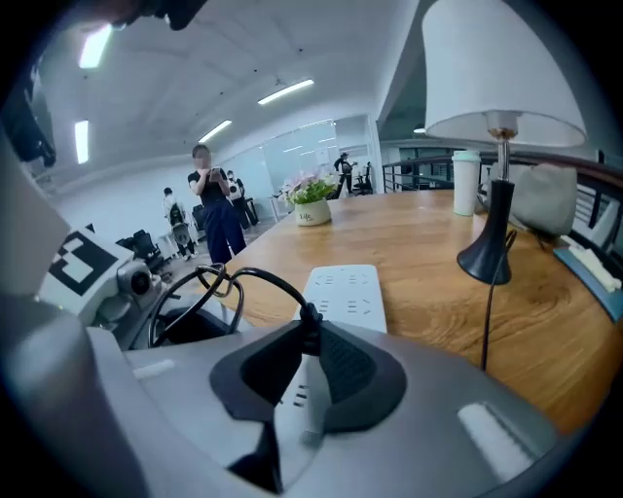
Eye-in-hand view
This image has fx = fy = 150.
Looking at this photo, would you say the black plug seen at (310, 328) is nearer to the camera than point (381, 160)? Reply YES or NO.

YES

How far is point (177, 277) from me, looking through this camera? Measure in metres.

2.3

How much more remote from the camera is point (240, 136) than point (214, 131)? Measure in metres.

0.7

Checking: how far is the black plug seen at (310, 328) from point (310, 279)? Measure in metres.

0.1

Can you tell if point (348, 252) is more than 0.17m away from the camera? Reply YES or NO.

YES

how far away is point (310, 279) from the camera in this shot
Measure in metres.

0.2

